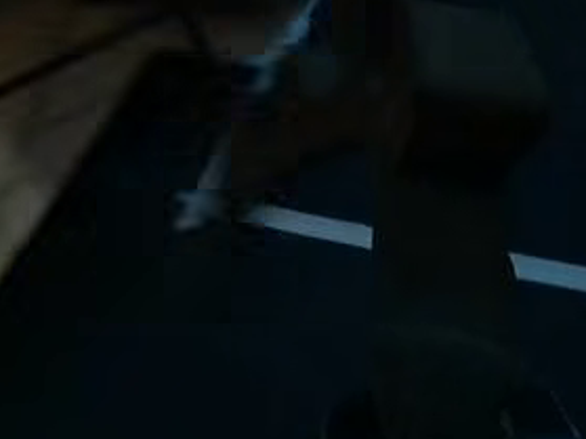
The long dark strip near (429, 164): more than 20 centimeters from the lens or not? no
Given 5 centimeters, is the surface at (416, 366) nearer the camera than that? no
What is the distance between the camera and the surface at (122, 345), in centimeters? About 95.6 centimeters.
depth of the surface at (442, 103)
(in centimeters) That's 10.8 centimeters.
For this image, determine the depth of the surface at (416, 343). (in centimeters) Somewhere near 9.2 centimeters.
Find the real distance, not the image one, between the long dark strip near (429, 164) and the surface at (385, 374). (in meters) About 0.035 meters, straight-line.
